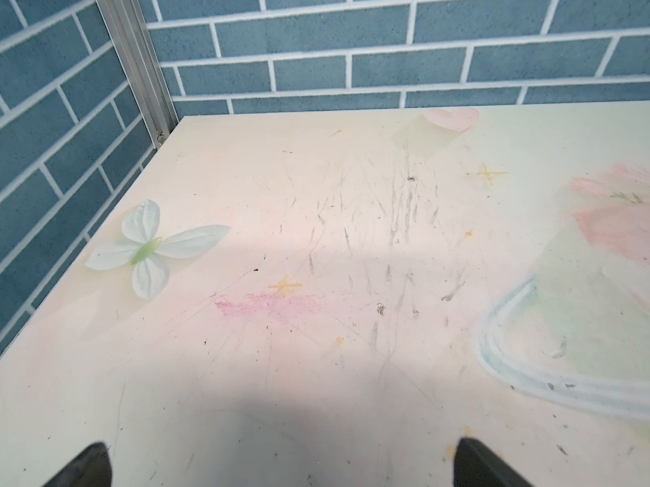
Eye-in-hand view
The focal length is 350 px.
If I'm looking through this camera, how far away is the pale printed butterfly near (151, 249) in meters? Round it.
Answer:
0.29
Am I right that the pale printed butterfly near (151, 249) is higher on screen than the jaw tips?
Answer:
yes
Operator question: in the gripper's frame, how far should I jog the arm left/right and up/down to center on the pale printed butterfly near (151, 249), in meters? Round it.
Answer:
left by 0.10, then down by 0.04
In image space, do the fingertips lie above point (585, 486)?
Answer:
yes
